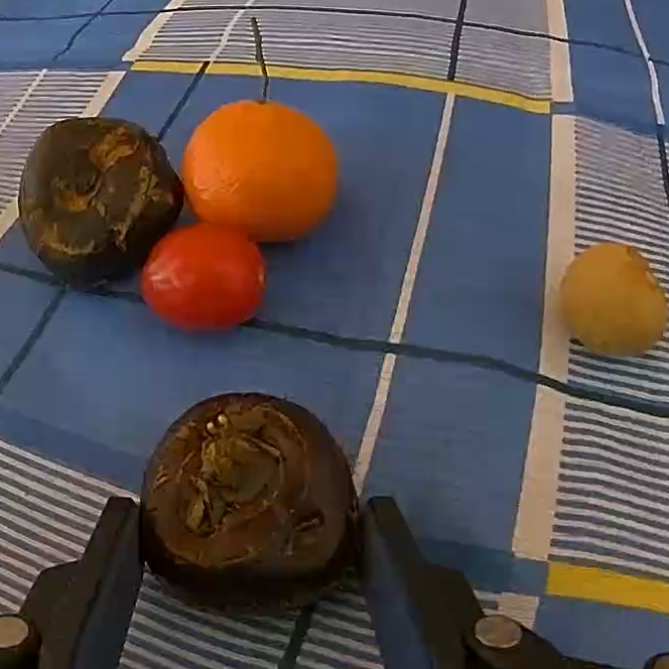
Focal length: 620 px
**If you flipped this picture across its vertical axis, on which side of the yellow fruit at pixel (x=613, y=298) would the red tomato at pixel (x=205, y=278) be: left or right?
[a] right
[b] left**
a

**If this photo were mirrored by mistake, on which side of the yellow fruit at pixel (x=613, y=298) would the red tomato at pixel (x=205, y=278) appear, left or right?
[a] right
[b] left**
a

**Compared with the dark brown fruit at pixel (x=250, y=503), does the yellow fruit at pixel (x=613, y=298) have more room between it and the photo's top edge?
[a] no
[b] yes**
a

